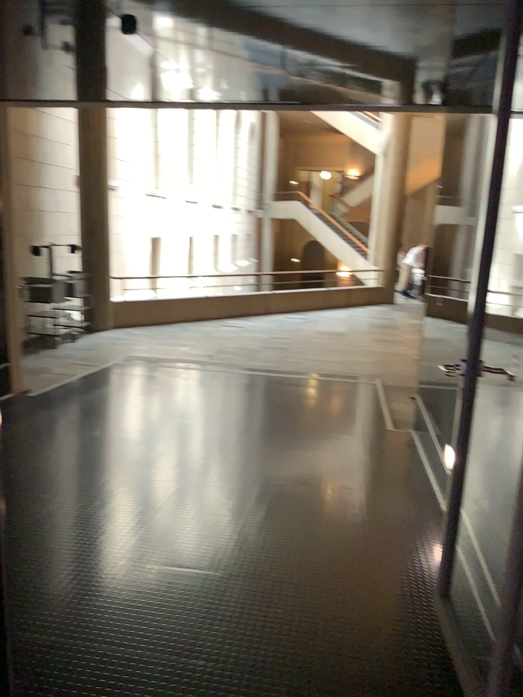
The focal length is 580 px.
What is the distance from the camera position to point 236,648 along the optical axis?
224cm

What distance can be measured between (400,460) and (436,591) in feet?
5.79

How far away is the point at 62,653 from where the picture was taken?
2152 mm

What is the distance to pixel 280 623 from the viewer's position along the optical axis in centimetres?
240

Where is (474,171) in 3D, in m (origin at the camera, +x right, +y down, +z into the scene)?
(1.29, -1.07, 3.54)

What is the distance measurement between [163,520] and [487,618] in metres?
1.93

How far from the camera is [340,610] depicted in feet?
8.23

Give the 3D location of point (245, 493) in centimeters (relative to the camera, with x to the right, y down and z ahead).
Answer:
(-11, 92, 364)

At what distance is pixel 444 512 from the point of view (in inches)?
93.3

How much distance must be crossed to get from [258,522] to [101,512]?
3.01 ft

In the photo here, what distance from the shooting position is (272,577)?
108 inches

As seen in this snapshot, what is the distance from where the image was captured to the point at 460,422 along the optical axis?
2.26 metres

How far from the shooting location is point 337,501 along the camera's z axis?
11.8 ft

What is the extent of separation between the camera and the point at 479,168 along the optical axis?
11.3 ft

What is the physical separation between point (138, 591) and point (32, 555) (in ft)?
2.04

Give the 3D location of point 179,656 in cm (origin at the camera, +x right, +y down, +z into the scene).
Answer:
(-31, 117, 218)
